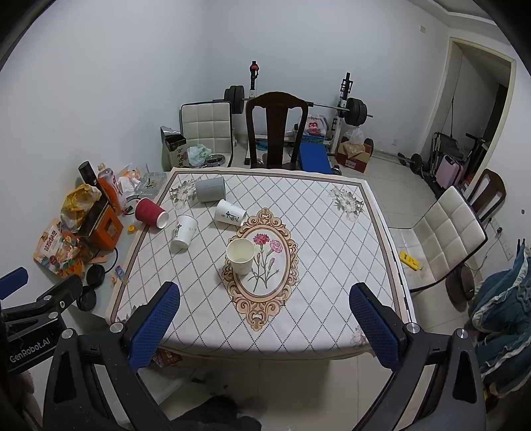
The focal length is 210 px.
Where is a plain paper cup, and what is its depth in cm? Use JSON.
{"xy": [240, 250], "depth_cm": 51.2}
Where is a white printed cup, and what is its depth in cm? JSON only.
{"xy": [227, 213], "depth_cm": 62.2}
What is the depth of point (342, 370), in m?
0.894
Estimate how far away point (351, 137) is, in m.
1.983
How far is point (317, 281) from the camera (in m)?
0.543
